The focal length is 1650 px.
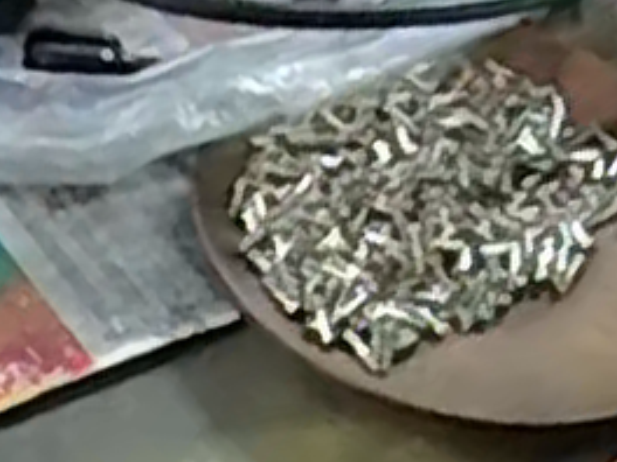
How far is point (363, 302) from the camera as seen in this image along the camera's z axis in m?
0.323

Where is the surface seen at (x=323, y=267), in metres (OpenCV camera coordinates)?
(0.003, 0.007, 0.328)

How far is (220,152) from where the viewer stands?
0.348 m

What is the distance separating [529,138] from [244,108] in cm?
6.8

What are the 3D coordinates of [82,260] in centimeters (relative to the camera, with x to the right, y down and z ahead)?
(-4.6, 0.6, 33.6)

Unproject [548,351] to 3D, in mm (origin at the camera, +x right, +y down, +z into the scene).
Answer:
(47, 24, 333)

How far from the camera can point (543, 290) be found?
0.346 metres

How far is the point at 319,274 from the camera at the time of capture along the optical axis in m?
0.327

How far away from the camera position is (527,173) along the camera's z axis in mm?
362

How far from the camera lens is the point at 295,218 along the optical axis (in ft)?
1.109

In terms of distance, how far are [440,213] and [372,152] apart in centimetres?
2.0

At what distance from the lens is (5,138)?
0.323 m

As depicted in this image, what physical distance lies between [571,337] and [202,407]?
0.077m

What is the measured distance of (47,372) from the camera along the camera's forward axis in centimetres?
31.3

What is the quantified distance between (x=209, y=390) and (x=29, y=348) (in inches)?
1.41

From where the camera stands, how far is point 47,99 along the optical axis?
1.063 ft
